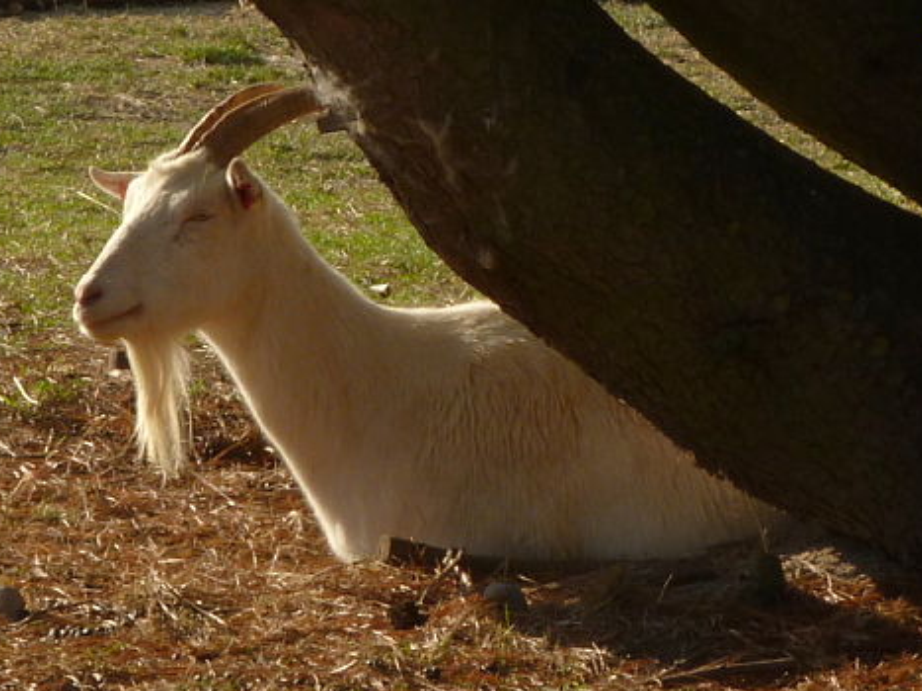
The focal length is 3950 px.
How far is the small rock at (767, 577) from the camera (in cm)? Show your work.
Edges: (767, 551), (771, 604)
Real size ≈ 14.7 cm
Apparent size = sqrt((771 - 767)^2 + (604 - 551)^2) = 53 px
Distance = focal length * real size / apparent size = 3950 * 14.7 / 53 = 1095.6 cm
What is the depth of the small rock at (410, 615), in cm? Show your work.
Edges: (386, 614), (428, 614)
Real size ≈ 11.8 cm
Apparent size = 428 - 386 = 42 px
Distance = focal length * real size / apparent size = 3950 * 11.8 / 42 = 1109.8 cm
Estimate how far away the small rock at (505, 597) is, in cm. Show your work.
Edges: (483, 596), (526, 596)
Real size ≈ 12.4 cm
Apparent size = 526 - 483 = 43 px
Distance = focal length * real size / apparent size = 3950 * 12.4 / 43 = 1139.1 cm
